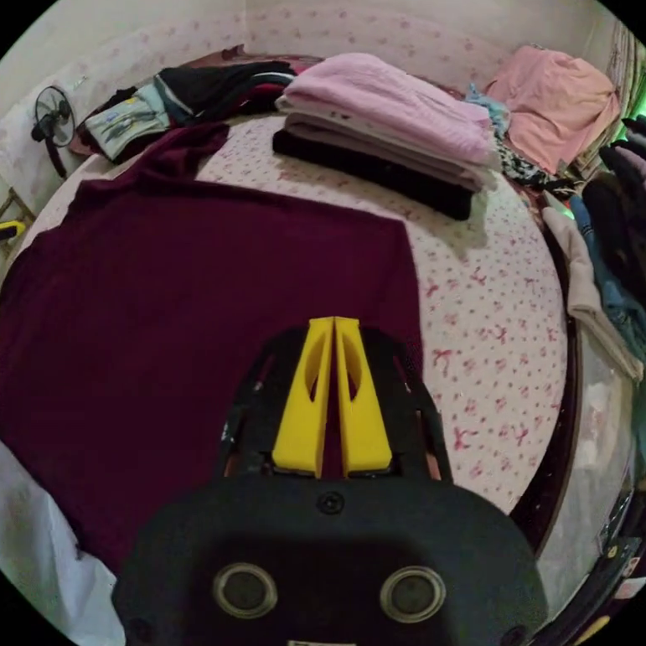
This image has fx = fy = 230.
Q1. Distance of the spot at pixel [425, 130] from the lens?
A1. 23.4 cm

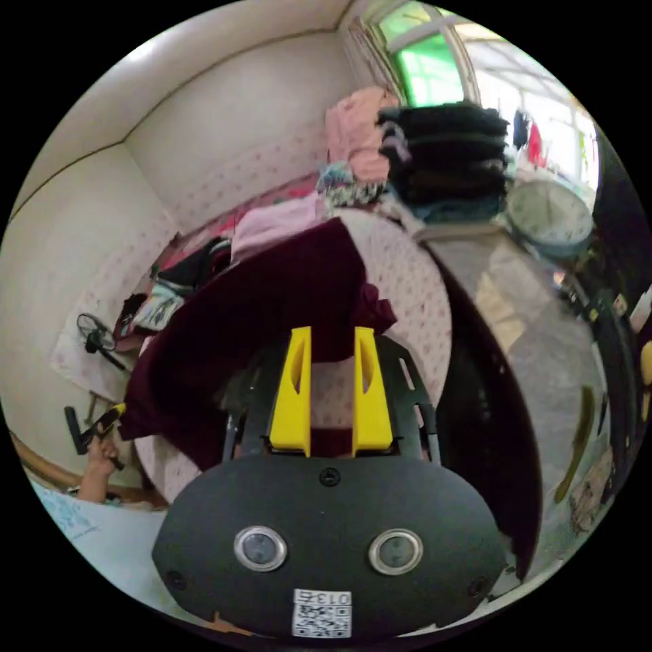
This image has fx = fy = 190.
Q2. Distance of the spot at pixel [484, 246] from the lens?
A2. 39.0 cm

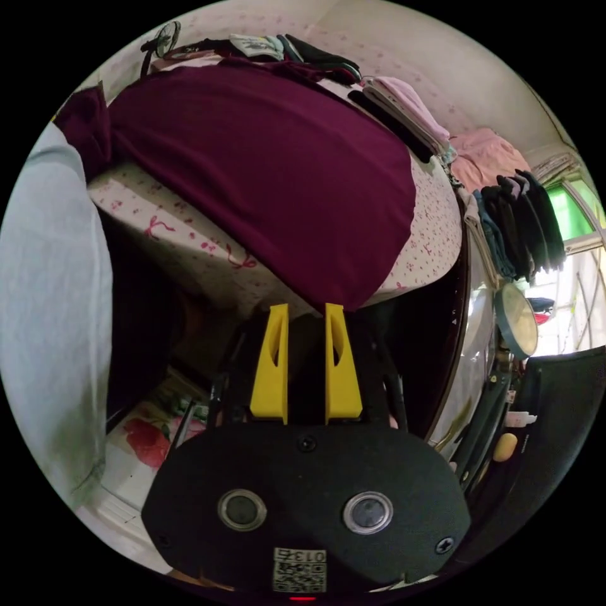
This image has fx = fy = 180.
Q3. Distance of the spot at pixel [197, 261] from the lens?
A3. 16.1 cm

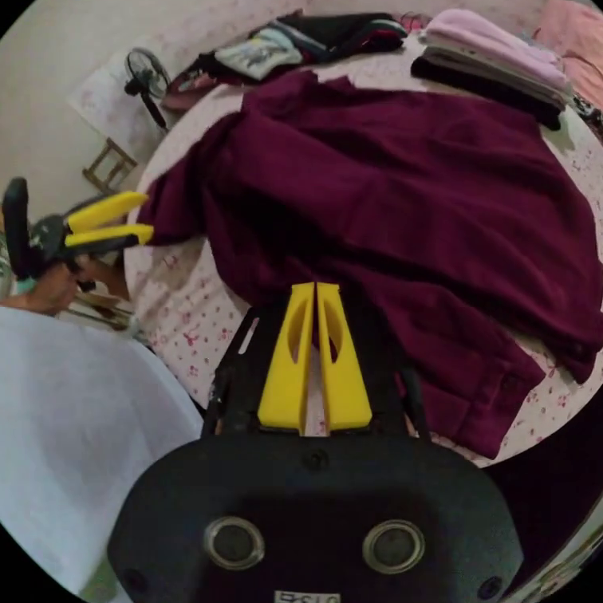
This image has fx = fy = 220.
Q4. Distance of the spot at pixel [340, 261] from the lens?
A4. 22.4 cm

